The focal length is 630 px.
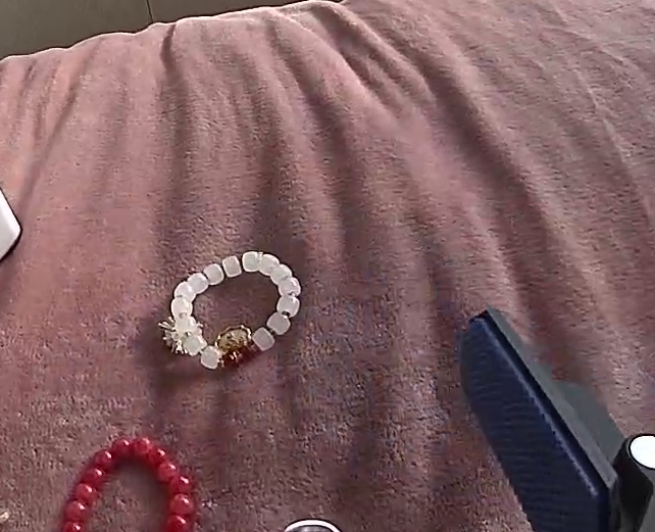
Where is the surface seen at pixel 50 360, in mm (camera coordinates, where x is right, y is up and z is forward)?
(-135, -52, 291)

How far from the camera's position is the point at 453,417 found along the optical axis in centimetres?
26.3

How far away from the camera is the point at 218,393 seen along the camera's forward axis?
28.6cm

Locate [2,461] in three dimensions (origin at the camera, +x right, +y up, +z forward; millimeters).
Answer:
(-147, -99, 260)

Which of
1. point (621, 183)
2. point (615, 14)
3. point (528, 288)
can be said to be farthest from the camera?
point (615, 14)

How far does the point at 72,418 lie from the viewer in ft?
0.907

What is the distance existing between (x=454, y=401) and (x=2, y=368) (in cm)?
21.7

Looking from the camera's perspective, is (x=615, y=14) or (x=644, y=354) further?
(x=615, y=14)

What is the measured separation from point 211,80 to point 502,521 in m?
0.334

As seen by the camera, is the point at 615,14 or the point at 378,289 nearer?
the point at 378,289

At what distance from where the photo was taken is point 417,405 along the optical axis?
0.266 m

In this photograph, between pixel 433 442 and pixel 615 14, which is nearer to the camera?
pixel 433 442

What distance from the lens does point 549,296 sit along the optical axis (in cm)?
28.9

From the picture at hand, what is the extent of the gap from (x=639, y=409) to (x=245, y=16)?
41.5cm

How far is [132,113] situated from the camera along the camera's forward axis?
40.0cm

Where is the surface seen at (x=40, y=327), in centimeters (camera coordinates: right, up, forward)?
(-14.6, -3.6, 30.0)

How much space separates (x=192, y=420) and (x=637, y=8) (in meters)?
0.422

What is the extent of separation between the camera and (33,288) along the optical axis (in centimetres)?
31.2

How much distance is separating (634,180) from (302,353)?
20.4 cm

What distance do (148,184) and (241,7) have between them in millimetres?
685

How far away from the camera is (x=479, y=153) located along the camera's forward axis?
347 mm

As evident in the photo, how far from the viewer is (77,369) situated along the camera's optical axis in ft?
0.953

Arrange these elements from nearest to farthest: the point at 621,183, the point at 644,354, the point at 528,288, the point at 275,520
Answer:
the point at 275,520, the point at 644,354, the point at 528,288, the point at 621,183
